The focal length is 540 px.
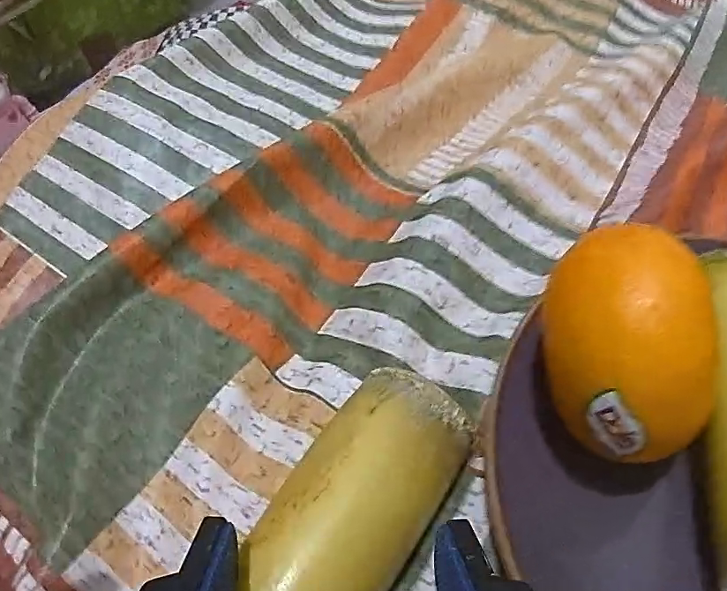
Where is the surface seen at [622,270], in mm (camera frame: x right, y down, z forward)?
(61, -8, 119)

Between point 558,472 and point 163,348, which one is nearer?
point 558,472

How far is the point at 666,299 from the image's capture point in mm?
113

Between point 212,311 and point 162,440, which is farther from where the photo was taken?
point 212,311

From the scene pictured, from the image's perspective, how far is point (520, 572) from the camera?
113 mm

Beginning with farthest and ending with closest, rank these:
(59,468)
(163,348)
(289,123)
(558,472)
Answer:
(289,123), (163,348), (59,468), (558,472)

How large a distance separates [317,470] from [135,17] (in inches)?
58.17

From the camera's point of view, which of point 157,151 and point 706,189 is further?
point 157,151

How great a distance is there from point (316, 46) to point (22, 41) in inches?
49.46

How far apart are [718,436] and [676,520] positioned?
2.7 centimetres

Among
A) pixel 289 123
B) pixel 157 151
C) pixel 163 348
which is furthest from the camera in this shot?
pixel 289 123

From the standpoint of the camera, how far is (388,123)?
0.842 ft

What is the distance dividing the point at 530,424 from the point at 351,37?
289 millimetres

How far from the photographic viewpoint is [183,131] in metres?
0.27

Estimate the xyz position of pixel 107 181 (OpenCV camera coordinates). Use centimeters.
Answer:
(-13.1, -6.5, 25.9)

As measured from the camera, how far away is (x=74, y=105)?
0.28 m

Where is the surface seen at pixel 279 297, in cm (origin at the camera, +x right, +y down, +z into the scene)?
(-3.1, 0.1, 20.2)

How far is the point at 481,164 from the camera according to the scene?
0.22 m

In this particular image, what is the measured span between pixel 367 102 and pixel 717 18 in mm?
283

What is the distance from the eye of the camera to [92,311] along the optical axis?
192 millimetres

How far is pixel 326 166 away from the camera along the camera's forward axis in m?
0.24

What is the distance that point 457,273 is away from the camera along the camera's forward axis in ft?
0.64

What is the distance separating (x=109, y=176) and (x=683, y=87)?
1.066 ft
